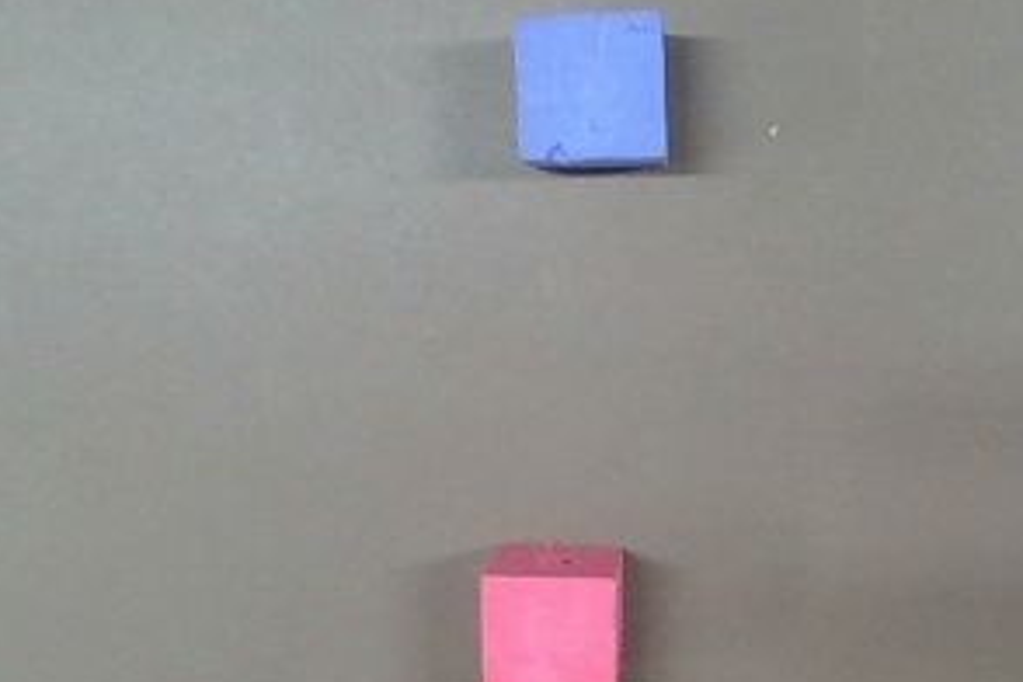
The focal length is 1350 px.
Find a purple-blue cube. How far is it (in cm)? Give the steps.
Position in the image: (589, 64)
Edges: (591, 12), (591, 168)
Span in the image = 168 - 12 = 156 px
Real span ≈ 6.3 cm
Distance = focal length × real span / span in the image = 1350 × 6.3 / 156 = 54.5 cm
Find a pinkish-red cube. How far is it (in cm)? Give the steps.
Position in the image: (551, 600)
Edges: (483, 620), (622, 626)
Span in the image = √((622 - 483)² + (626 - 620)²) = 139 px
Real span ≈ 6.2 cm
Distance = focal length × real span / span in the image = 1350 × 6.2 / 139 = 60.2 cm
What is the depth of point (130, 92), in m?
0.615
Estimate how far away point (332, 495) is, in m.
0.650
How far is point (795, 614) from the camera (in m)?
0.657
